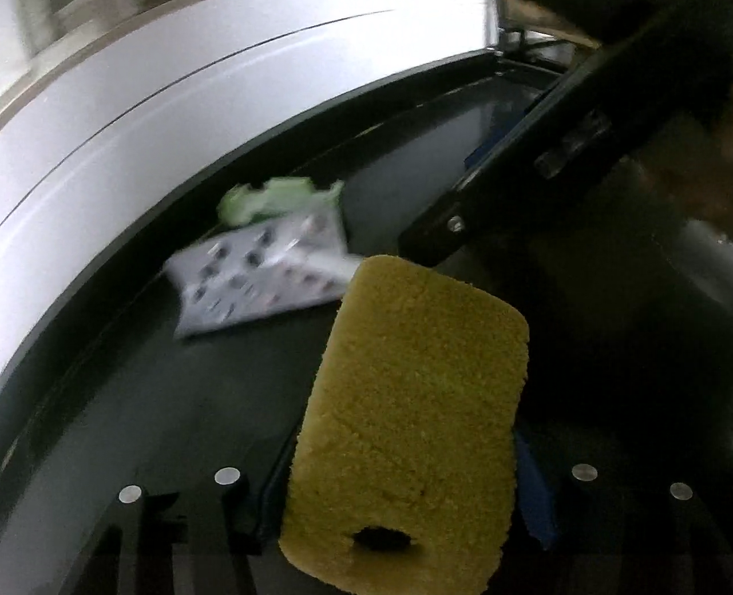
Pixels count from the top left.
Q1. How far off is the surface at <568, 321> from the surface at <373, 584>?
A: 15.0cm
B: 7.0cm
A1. A

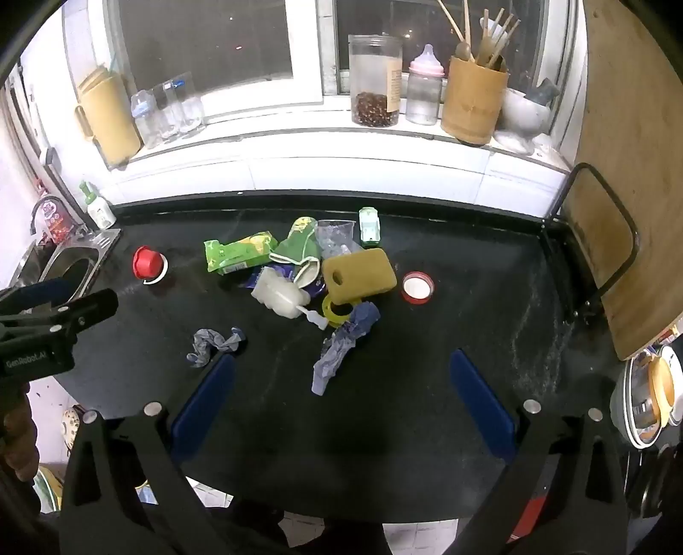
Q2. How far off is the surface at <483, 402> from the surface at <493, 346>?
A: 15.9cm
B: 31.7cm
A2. B

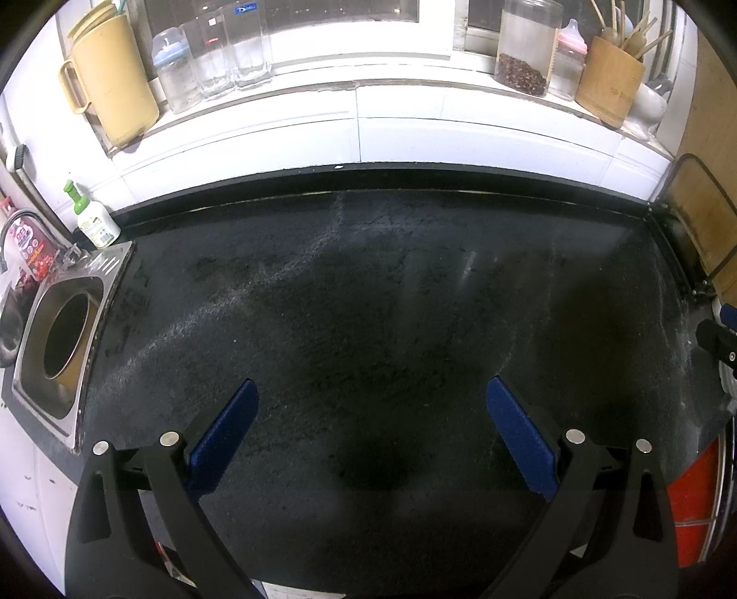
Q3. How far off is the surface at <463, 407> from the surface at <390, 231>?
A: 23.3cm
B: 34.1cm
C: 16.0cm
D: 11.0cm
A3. A

